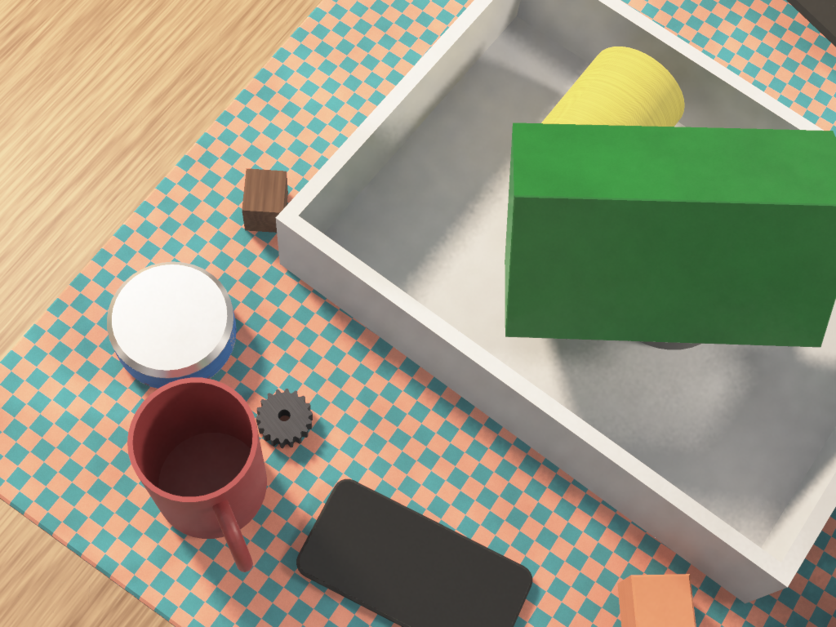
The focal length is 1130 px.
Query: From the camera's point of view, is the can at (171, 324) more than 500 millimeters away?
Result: Yep.
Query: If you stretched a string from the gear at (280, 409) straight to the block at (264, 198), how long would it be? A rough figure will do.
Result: Roughly 153 millimeters.
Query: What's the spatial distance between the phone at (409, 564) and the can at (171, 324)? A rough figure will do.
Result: Roughly 226 millimeters.
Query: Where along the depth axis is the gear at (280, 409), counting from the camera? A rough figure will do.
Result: Roughly 765 millimeters.
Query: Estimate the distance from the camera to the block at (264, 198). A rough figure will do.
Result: Roughly 803 millimeters.
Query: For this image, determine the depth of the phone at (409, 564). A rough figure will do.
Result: Roughly 739 millimeters.
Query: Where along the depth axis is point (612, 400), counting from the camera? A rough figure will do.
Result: Roughly 798 millimeters.
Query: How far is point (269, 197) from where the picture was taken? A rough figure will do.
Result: Roughly 804 millimeters.
